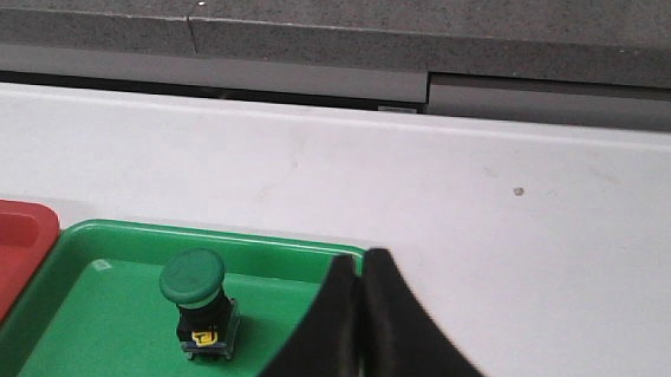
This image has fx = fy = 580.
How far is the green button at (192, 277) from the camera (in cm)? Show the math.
Physical size ≈ 3.7 cm
Edge pixels: (160, 277), (223, 277)
Apparent size = 223 - 160 = 63 px
Distance = focal length × physical size / apparent size = 580 × 3.7 / 63 = 34.1 cm
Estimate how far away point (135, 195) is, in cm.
50.6
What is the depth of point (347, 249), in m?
0.421
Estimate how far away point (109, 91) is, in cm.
61.9
